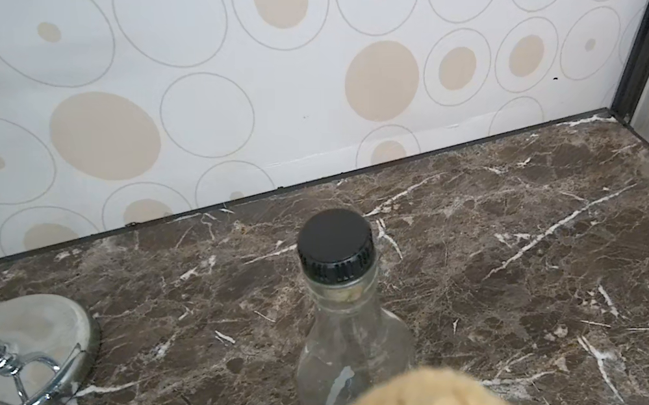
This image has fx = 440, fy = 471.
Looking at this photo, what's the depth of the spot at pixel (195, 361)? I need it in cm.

45.2cm.

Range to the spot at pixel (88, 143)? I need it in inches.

22.7in.

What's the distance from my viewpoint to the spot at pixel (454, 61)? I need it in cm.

60.4cm.

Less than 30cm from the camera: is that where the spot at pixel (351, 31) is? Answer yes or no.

No.

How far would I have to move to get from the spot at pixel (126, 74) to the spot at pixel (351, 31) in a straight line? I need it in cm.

25.1cm.

